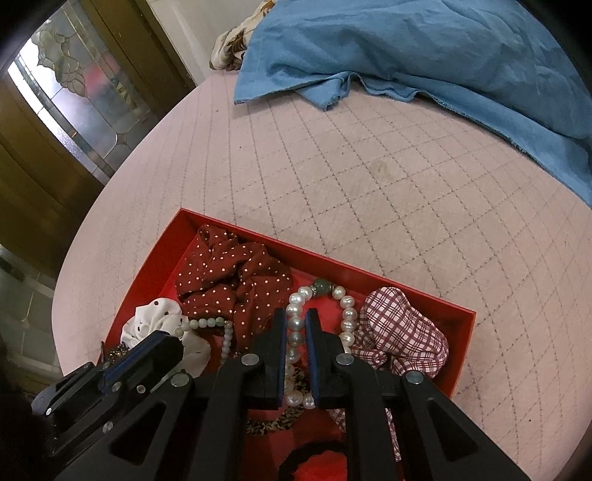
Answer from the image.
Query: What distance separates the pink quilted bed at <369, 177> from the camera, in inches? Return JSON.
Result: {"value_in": 7.6}
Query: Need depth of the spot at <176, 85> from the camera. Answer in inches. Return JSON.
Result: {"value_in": 26.5}
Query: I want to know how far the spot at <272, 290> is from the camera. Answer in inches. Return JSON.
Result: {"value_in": 5.8}
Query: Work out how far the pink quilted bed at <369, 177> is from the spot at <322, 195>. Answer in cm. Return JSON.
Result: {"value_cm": 4.9}
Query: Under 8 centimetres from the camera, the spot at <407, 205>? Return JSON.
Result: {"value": false}
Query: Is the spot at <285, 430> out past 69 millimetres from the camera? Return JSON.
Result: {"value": true}
